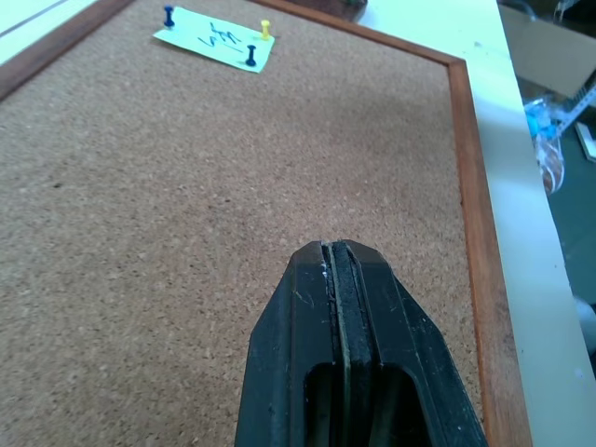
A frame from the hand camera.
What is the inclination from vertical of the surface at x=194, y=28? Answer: 87 deg
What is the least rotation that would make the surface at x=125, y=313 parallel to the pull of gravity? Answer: 89 deg
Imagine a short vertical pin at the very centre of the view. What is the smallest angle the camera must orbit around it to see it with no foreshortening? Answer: 51 deg
